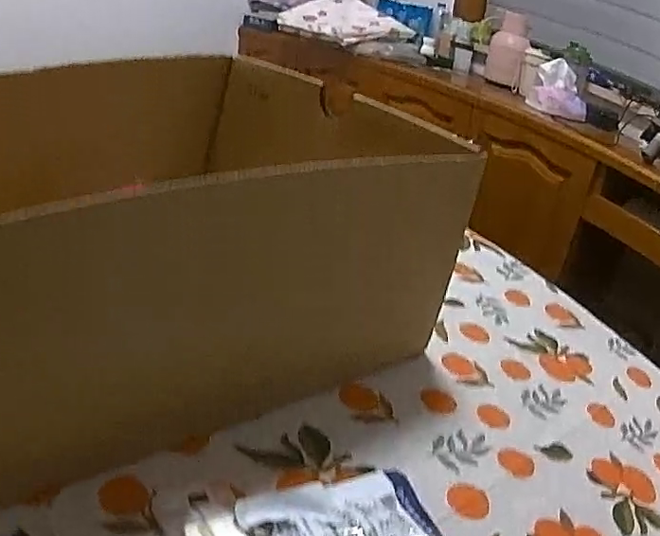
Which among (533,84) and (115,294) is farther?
(533,84)

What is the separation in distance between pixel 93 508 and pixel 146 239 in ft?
0.360

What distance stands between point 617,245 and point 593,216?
0.285 m

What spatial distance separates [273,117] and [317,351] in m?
0.190

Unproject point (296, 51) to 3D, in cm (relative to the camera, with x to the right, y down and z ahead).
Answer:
(-8.8, -79.1, 202.3)

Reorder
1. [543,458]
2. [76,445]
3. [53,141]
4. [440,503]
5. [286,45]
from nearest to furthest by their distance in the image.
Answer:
[76,445] → [440,503] → [543,458] → [53,141] → [286,45]

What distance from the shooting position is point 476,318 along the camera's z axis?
382 mm

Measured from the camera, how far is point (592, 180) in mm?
1293

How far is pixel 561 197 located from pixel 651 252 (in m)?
0.261

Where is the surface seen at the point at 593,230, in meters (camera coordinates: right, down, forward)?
(0.680, -0.123, 1.396)

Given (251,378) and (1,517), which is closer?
(1,517)

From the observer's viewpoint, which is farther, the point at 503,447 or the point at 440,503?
the point at 503,447

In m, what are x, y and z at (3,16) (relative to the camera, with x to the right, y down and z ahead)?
(-1.028, -0.921, 1.630)

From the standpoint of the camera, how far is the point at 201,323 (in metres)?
0.205

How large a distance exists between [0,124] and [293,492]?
11.45 inches

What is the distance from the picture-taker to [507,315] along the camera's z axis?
0.395 metres

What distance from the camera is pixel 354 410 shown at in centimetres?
27.8

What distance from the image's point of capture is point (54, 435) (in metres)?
0.185

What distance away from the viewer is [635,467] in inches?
11.16

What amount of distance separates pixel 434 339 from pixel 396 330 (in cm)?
6.0

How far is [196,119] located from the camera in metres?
0.420

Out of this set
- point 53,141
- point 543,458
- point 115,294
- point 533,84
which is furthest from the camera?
point 533,84

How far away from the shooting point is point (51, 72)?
13.20 inches
